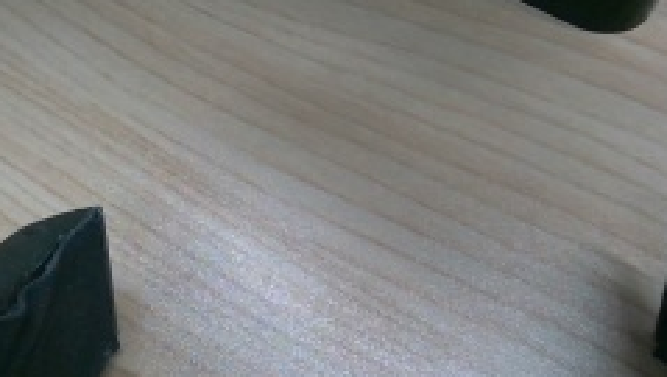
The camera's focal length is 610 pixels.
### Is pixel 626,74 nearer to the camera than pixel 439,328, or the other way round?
pixel 439,328

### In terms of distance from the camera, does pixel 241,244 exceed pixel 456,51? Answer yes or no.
no

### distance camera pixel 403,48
12.5 cm

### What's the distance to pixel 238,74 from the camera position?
12.3 cm

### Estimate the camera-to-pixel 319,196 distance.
10.9 cm

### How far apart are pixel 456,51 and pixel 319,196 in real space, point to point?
4.4 cm

